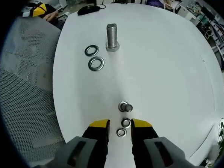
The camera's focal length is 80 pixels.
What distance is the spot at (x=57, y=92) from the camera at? 160mm.
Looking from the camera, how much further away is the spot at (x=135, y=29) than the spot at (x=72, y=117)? 61mm.
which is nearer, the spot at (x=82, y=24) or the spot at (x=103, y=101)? The spot at (x=103, y=101).
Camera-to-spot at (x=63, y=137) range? 130mm.
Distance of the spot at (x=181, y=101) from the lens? 141mm.
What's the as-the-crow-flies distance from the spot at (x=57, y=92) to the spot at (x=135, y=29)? 291mm.
